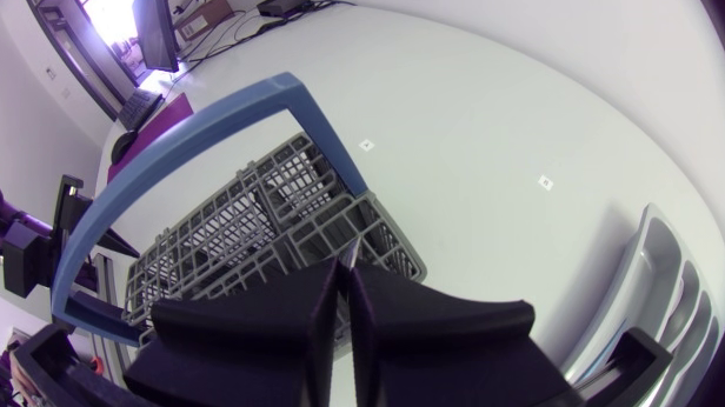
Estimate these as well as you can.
> How far does the spot at <152, 133> lie from the point of view of this shot? Roughly is fine. Answer in a sentence.
Looking through the camera, the spot at <152, 133> is about 0.54 m away.
> Range to the spot at <424, 259>? Roughly is fine. Answer in a sentence.
Looking through the camera, the spot at <424, 259> is about 0.26 m away.
> the depth at the spot at <459, 126>? Roughly is fine. Answer in a sentence.
The spot at <459, 126> appears at a camera distance of 0.33 m.
> Tell me the distance from the viewpoint to the spot at <193, 35>. Roughly is fine. Answer in a sentence.
The spot at <193, 35> is at a depth of 1.40 m.
> The spot at <439, 215> is how far from the camera? Roughly is fine. Answer in a sentence.
Seen from the camera, the spot at <439, 215> lies at a depth of 0.28 m.
> Is it more than 0.2 m from the camera to the spot at <230, 160>? Yes or no?
Yes.
> Tell me the distance from the viewpoint to the spot at <433, 28>. Roughly is fine. Answer in a sentence.
The range from the camera to the spot at <433, 28> is 0.48 m.
